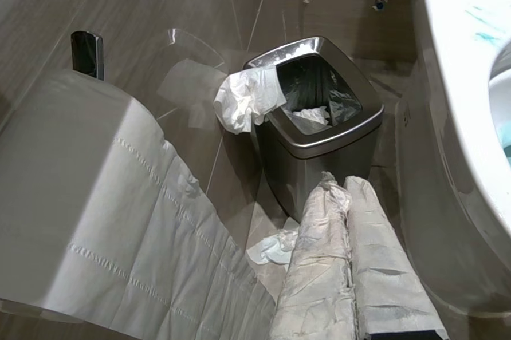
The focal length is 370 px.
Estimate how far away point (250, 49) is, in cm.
70.6
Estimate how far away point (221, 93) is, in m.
0.560
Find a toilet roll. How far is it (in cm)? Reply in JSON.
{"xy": [84, 236], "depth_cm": 14.5}
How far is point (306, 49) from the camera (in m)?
0.661
